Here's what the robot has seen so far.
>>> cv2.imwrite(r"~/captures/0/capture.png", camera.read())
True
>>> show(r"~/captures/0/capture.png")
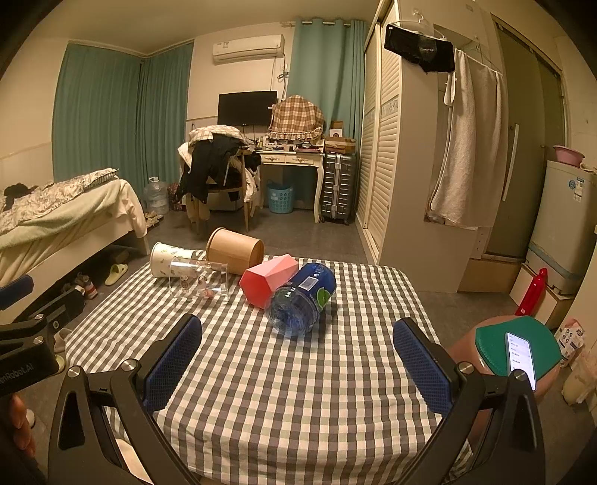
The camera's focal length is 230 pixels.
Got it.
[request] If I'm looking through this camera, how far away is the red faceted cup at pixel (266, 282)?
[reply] 32.5 cm
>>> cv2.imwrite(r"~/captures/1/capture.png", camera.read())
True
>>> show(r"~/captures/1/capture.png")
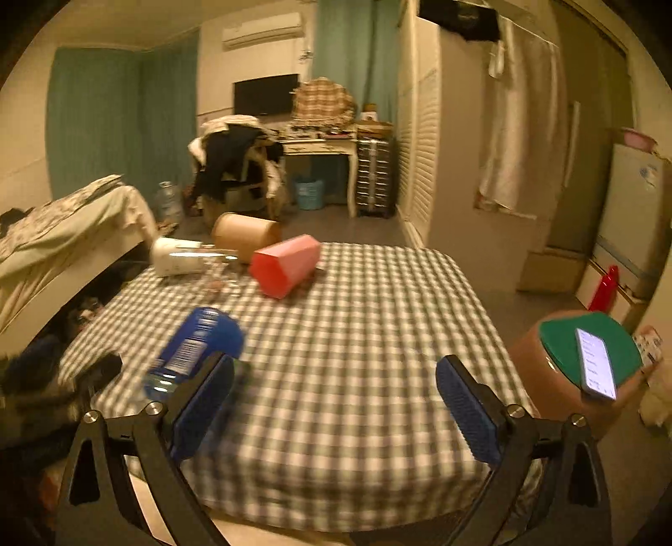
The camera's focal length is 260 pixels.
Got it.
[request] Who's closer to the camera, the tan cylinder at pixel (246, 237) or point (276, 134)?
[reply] The tan cylinder at pixel (246, 237)
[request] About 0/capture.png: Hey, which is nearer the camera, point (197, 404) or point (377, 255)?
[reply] Point (197, 404)
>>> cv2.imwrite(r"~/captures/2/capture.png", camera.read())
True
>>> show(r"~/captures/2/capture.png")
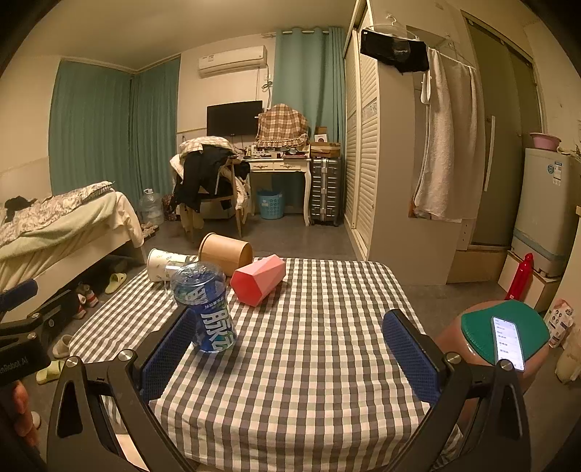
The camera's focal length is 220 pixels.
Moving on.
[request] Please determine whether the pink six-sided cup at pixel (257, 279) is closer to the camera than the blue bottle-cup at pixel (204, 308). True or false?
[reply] False
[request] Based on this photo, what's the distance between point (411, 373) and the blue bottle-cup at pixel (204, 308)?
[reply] 22.1 cm
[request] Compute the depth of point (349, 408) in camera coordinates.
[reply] 18.5 cm
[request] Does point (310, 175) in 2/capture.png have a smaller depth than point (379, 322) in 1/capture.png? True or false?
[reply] False
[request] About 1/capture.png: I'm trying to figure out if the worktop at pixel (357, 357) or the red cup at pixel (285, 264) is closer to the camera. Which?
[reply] The worktop
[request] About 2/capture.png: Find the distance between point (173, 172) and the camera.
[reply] 169.5 cm
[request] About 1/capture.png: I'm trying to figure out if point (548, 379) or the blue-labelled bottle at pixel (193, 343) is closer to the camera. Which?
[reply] The blue-labelled bottle at pixel (193, 343)
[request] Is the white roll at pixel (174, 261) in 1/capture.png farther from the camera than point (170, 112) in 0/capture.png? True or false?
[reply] False
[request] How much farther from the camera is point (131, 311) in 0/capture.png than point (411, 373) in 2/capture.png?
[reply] 23.0 cm
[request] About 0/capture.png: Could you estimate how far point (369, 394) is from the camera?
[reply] 21.2 cm
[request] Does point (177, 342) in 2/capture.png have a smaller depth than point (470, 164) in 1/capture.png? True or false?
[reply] True
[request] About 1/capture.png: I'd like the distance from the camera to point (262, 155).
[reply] 160.0 cm
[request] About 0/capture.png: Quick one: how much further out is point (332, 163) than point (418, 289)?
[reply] 81.1 cm
